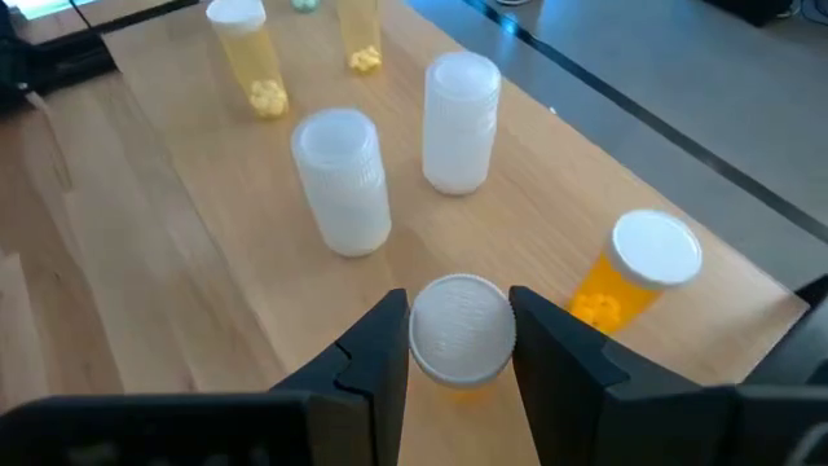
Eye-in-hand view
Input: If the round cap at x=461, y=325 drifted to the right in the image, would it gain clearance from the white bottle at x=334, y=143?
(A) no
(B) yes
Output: (B) yes
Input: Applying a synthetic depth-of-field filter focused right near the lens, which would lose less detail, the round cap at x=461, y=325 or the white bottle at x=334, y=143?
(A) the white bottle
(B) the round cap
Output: (B) the round cap
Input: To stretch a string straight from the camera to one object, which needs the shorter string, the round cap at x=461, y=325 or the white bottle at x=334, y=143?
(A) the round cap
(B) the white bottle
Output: (A) the round cap
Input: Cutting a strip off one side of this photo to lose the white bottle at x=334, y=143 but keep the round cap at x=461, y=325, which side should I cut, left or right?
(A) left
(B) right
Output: (A) left
